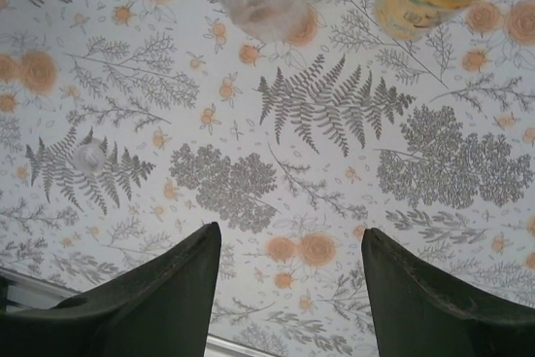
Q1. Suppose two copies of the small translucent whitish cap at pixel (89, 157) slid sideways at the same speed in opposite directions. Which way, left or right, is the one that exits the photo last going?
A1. right

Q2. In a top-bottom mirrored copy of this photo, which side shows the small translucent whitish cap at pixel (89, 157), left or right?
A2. left

